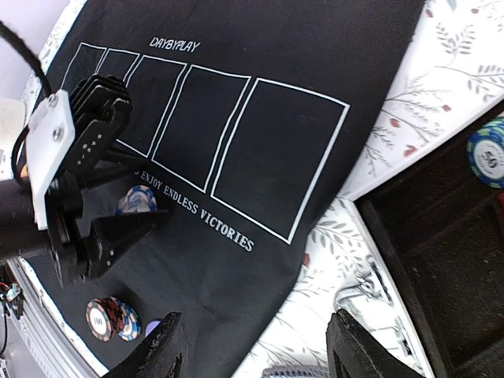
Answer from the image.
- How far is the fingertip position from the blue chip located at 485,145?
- 16.4 centimetres
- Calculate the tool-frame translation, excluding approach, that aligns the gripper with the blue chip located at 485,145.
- 14.1 centimetres to the right and 5.9 centimetres up
